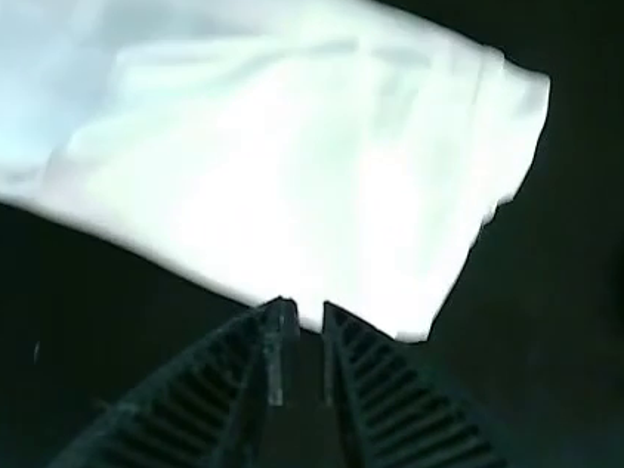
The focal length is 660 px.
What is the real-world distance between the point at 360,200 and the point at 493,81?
69 millimetres

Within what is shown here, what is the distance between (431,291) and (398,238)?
2.5cm

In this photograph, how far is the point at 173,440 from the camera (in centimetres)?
9.6

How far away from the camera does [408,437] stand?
9.4 centimetres

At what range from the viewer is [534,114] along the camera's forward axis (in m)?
0.26

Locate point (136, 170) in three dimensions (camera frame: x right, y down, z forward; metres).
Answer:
(-0.065, -0.024, 0.252)

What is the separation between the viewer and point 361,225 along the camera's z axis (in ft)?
0.85

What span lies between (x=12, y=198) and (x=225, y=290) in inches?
3.42

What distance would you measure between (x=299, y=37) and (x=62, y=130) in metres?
0.09

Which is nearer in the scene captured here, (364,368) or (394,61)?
(364,368)

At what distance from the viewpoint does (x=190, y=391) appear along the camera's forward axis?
0.350ft

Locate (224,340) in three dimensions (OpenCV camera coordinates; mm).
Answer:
(-16, 19, 122)

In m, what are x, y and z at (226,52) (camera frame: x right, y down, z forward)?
(-0.032, -0.068, 0.249)

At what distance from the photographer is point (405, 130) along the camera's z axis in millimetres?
257

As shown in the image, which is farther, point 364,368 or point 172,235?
point 172,235

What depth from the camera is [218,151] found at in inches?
9.98

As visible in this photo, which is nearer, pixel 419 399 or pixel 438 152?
pixel 419 399

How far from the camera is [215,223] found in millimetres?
257

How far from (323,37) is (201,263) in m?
0.10

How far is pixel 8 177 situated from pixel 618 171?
235mm

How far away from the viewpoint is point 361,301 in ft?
0.86
